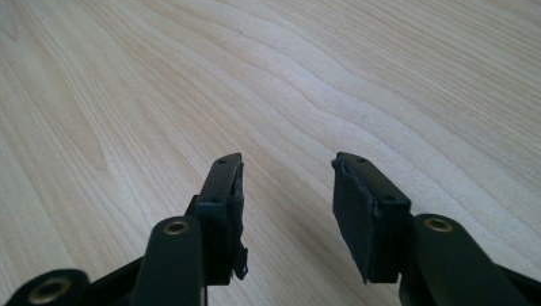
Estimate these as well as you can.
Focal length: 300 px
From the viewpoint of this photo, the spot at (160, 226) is seven centimetres away.
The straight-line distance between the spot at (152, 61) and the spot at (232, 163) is thirteen centimetres.
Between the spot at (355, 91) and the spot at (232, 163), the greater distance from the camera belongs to the spot at (355, 91).
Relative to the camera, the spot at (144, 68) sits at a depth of eighteen centimetres.
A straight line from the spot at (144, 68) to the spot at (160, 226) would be fifteen centimetres long.
